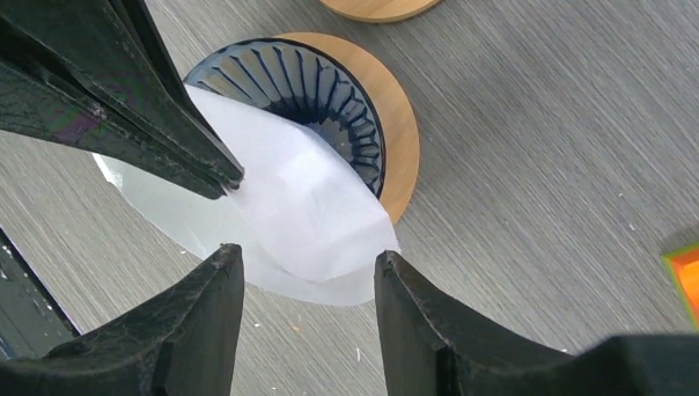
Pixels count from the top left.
Which one's nearer, the spot at (36, 390) or the spot at (229, 75)?
=> the spot at (36, 390)
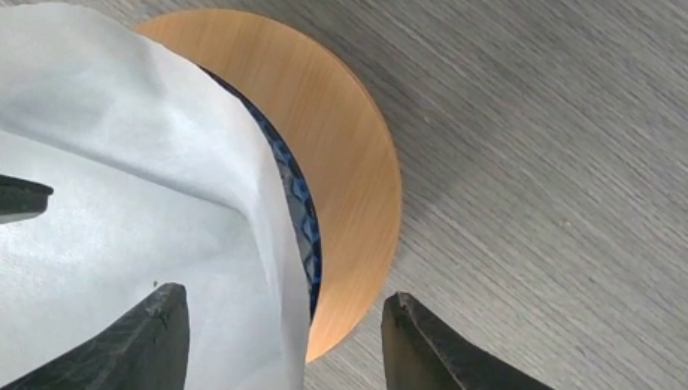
Which one's nearer, the spot at (563, 121) or the spot at (87, 82)?
=> the spot at (87, 82)
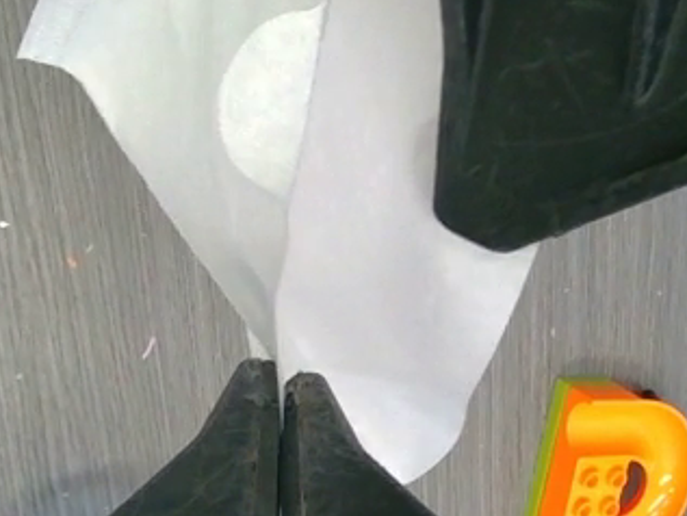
Which one's nearer, the spot at (185, 371) or the spot at (269, 449)?
=> the spot at (269, 449)
